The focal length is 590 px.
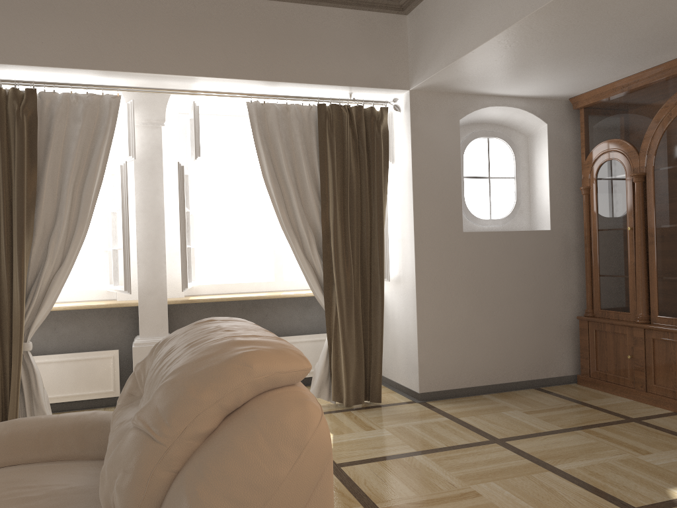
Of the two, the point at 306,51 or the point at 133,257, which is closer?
the point at 306,51

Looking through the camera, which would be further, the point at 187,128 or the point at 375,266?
the point at 187,128

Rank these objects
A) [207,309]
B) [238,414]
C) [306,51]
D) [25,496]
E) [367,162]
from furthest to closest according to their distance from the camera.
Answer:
[207,309]
[367,162]
[306,51]
[25,496]
[238,414]

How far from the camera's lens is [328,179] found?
13.9 feet

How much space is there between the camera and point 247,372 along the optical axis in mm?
1353

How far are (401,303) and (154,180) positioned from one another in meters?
2.08

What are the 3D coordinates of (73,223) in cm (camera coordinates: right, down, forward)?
(-172, -20, 381)

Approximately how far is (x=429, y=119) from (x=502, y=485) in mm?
2656

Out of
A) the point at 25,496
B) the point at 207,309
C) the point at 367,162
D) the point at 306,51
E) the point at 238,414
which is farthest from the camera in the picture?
the point at 207,309

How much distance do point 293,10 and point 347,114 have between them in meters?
0.79

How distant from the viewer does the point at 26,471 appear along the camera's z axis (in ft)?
5.88

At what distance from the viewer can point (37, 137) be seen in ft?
11.9

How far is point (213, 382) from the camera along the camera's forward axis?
52.7 inches

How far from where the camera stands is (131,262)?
14.9ft

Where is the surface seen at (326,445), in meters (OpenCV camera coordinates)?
(-0.03, 0.43, 1.31)

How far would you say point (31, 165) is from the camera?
3.63 metres

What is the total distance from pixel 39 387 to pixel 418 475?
7.90 ft

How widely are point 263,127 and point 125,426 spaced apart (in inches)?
113

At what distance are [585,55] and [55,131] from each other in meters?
3.37

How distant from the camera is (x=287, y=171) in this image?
419cm

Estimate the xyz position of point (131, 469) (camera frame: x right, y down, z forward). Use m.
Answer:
(-0.45, 0.47, 1.27)

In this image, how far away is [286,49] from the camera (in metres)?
4.04

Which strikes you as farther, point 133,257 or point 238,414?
point 133,257
